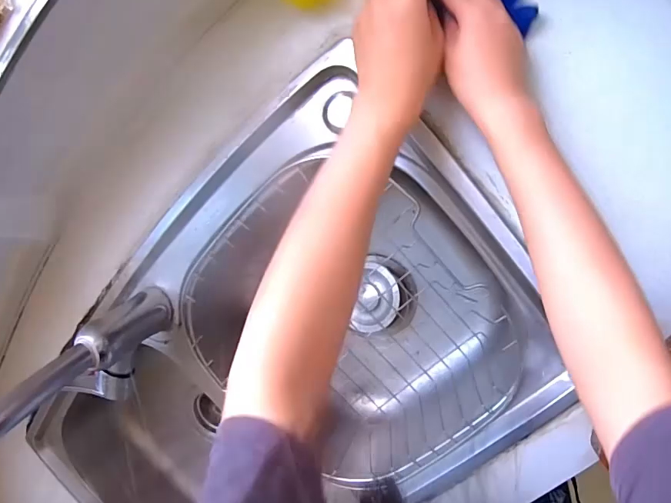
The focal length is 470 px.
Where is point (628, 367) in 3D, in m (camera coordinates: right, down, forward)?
(0.158, 0.062, 0.216)

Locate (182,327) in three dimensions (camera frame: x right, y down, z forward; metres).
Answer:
(-0.168, 0.077, 0.489)

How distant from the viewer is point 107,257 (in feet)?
1.590

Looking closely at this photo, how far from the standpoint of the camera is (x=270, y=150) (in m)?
0.427

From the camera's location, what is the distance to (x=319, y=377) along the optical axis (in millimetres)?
261

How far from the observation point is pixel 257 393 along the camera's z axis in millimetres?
246

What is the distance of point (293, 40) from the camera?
15.49 inches

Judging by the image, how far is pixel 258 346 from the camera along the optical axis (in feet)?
0.835

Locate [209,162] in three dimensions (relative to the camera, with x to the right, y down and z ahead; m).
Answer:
(-0.123, -0.086, 0.441)

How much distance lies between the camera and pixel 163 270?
480mm

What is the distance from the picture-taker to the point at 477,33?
0.307 meters

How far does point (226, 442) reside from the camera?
227 mm
